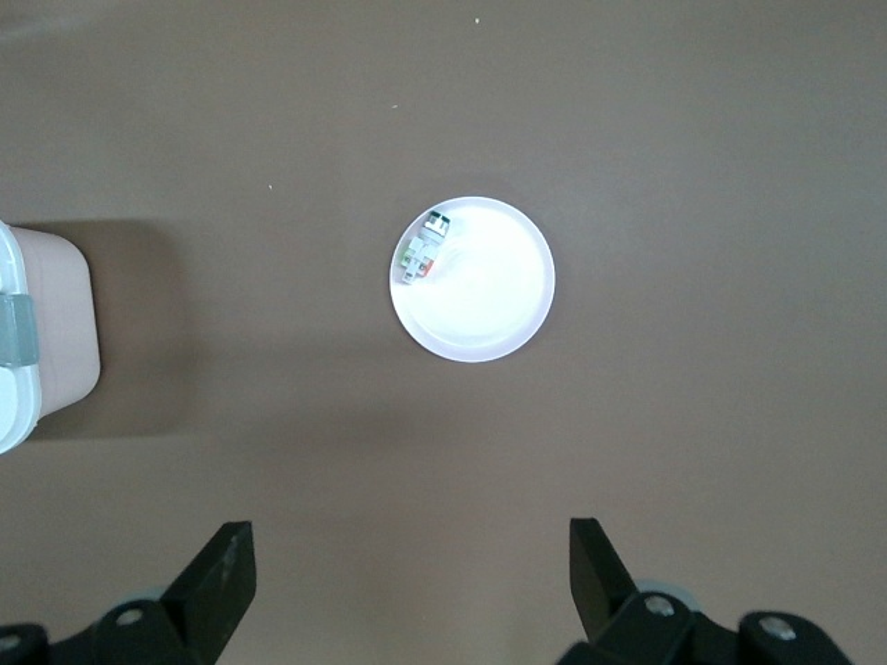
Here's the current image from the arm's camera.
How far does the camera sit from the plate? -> 614 millimetres.
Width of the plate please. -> 185 millimetres.
